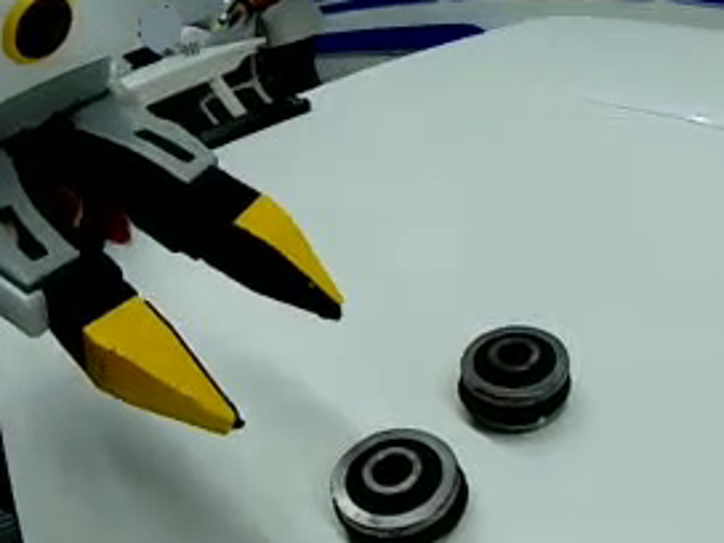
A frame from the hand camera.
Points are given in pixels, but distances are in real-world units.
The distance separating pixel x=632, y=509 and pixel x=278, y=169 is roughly forty-four centimetres.
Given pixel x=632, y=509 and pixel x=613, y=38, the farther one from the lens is pixel x=613, y=38.
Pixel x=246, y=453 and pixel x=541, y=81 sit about fifty-seven centimetres from each other.
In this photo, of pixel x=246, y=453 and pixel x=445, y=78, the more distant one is pixel x=445, y=78.
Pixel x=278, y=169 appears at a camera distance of fifty-two centimetres.
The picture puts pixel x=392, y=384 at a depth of twenty-three centimetres.
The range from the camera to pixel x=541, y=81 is sixty-two centimetres.
